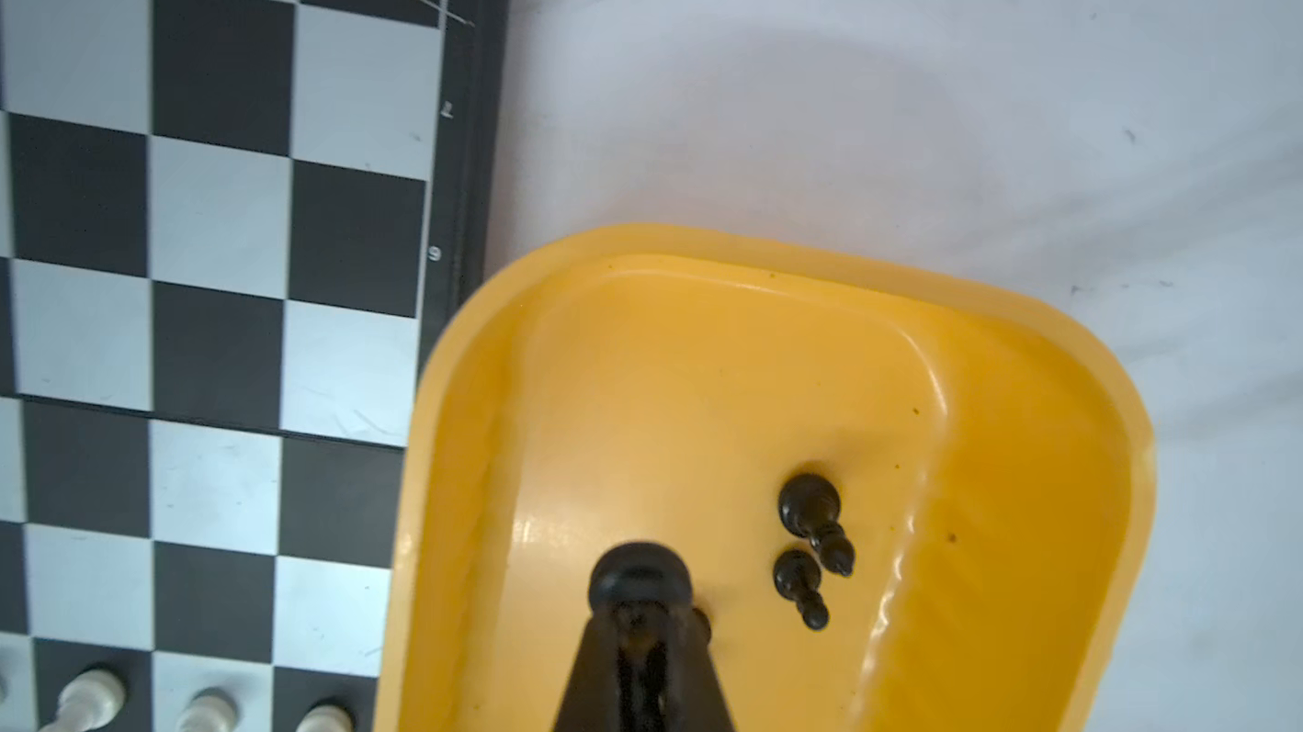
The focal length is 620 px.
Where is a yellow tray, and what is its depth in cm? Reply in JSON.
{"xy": [662, 365], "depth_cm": 19.0}
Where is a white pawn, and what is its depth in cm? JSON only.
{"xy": [92, 698], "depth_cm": 18.3}
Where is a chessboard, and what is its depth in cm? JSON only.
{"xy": [135, 219], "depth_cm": 16.2}
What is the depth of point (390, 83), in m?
0.16
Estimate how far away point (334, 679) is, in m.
0.19
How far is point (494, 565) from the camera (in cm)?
19.9
